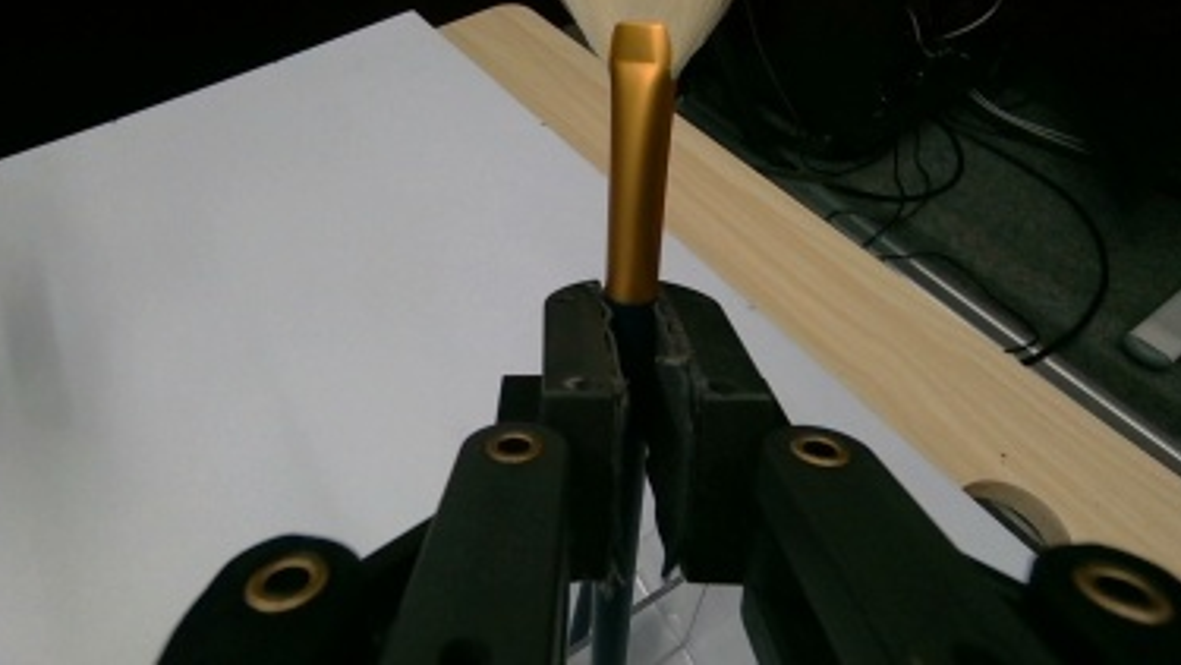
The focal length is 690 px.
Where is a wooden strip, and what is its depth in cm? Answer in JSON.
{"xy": [977, 411], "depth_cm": 33.8}
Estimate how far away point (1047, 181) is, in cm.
136.4
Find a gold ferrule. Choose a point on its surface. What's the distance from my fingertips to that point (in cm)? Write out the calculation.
Where the fingertips would meet: pixel (610, 327), depth: about 11.2 cm
Gold ferrule: pixel (637, 52), depth: about 8.2 cm
Ahead = object depth - fingertip depth = 8.2 - 11.2 = -3.0 cm
Right of the fingertips: about 0.1 cm
Down from the fingertips: about -3.5 cm
Distance = sqrt(ahead^2 + right^2 + down^2) = sqrt((-3.0)^2 + 0.1^2 + (-3.5)^2) = 4.6 cm
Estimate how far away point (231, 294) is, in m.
0.387
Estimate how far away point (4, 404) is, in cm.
34.8
